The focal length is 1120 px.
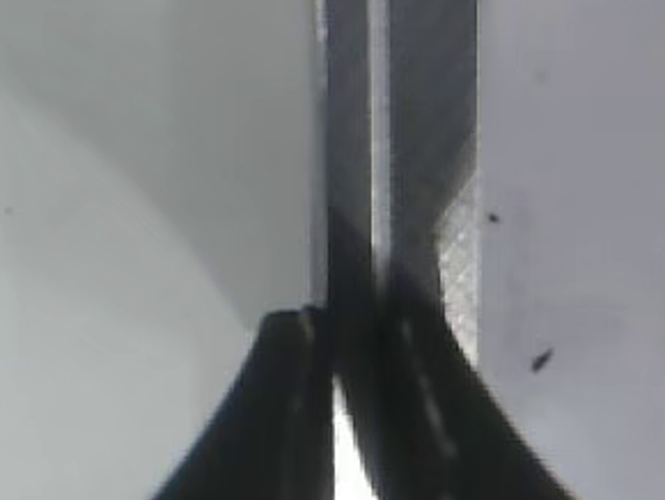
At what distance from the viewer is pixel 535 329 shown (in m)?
0.12

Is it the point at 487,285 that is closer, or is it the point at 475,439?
the point at 475,439

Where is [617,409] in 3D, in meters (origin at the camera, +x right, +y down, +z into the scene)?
(0.031, 0.017, 0.124)

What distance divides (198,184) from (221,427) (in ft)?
0.10

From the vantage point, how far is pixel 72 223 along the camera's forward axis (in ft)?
0.38

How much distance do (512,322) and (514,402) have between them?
1.0 centimetres

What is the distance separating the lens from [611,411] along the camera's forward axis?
125 millimetres

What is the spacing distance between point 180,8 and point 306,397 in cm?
3.8

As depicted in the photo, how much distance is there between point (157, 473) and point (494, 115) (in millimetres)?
57

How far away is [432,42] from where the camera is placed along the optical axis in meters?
0.10

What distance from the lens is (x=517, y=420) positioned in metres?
0.12

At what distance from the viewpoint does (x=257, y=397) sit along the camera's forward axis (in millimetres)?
99

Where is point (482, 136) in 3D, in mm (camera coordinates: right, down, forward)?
(14, -11, 107)

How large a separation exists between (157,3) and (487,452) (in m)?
0.05

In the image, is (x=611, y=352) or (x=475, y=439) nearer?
(x=475, y=439)

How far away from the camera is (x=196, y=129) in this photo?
0.11 metres

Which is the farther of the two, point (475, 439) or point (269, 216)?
point (269, 216)

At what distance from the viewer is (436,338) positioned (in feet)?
0.36

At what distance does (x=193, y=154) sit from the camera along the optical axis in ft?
0.37

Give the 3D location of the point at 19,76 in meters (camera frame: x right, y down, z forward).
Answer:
(-0.031, -0.017, 0.109)

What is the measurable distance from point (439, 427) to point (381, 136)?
0.03m
